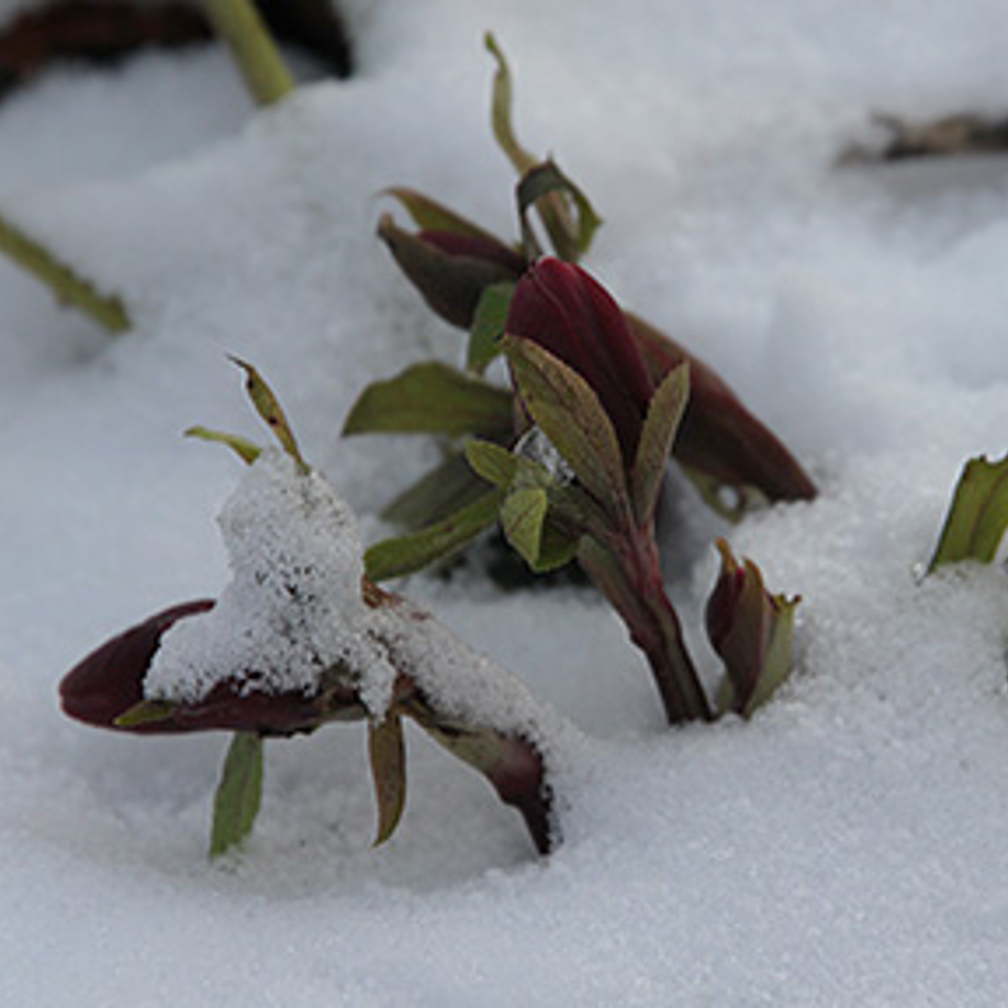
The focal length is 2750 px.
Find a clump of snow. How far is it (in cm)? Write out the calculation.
Location: (281, 600)
Opposite edges: (250, 691), (320, 477)
Size in the image = √((320 − 250)² + (691 − 477)²) = 225 px
True size ≈ 3.0 cm
Distance from the camera = focal length × true size / size in the image = 2750 × 3.0 / 225 = 36.7 cm
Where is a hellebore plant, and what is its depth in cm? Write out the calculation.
Location: (484, 407)
Opposite edges: (379, 232), (806, 498)
Size in the image = √((806 − 379)² + (498 − 232)²) = 503 px
True size ≈ 7.7 cm
Distance from the camera = focal length × true size / size in the image = 2750 × 7.7 / 503 = 42.1 cm
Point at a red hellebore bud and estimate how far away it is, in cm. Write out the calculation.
Location: (218, 708)
Opposite edges: (68, 673), (355, 701)
Size in the image = √((355 − 68)² + (701 − 673)²) = 288 px
True size ≈ 3.9 cm
Distance from the camera = focal length × true size / size in the image = 2750 × 3.9 / 288 = 37.2 cm
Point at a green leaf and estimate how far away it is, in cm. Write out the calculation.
Location: (432, 404)
Opposite edges: (348, 411), (509, 400)
Size in the image = √((509 − 348)² + (411 − 400)²) = 161 px
True size ≈ 2.5 cm
Distance from the camera = focal length × true size / size in the image = 2750 × 2.5 / 161 = 42.7 cm
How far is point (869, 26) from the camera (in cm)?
54.9
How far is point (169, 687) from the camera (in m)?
0.37
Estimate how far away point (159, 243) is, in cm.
50.6
